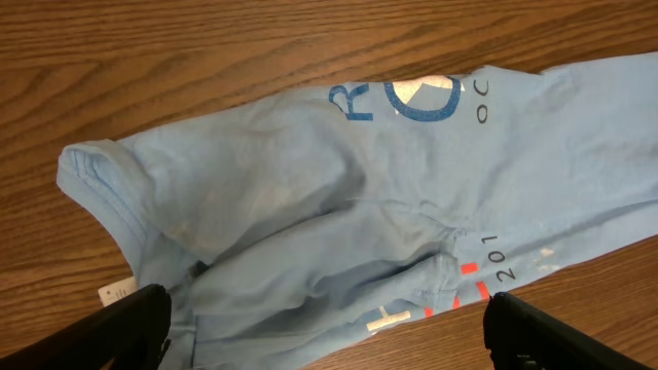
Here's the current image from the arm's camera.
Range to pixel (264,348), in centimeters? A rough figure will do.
About 23cm.
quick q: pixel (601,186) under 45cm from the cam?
Yep.
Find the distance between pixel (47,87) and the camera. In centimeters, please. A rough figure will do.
About 21cm.
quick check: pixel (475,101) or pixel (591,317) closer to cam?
Pixel (475,101).
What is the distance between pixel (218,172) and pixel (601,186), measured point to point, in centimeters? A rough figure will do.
About 30cm.
